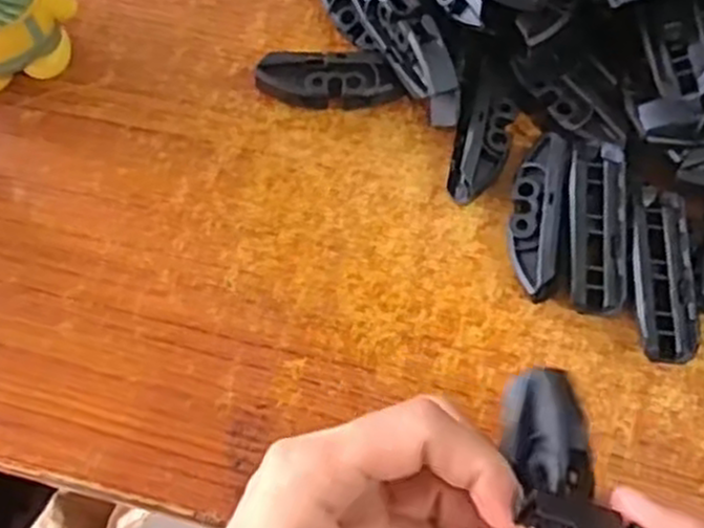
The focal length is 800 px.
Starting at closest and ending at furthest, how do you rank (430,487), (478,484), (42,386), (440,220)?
(478,484), (430,487), (42,386), (440,220)

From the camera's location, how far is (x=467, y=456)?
222mm

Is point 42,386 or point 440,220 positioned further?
point 440,220

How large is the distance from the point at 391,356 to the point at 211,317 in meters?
0.076

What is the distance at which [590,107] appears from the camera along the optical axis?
1.145ft

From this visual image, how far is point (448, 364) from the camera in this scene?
32.8cm

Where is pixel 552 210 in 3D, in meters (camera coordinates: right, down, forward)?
(0.080, -0.022, 0.329)

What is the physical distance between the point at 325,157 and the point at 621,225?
128mm

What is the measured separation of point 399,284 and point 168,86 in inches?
5.74

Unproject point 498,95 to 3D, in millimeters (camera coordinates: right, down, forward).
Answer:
(64, -74, 354)

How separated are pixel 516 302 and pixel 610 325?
0.037m

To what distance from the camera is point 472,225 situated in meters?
0.351

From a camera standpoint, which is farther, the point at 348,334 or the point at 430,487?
the point at 348,334

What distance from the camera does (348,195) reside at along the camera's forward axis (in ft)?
1.163

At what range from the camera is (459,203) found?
35.2 centimetres

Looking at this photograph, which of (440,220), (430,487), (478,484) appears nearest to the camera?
(478,484)

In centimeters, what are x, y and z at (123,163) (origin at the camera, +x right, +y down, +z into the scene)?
(-10.5, -4.6, 35.8)

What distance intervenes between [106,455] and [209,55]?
191mm

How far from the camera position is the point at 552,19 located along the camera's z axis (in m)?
0.336

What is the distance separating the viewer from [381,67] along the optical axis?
0.354 meters

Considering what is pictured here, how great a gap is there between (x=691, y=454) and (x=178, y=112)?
0.845 ft

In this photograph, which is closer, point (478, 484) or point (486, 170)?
point (478, 484)

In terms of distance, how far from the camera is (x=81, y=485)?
0.309 metres
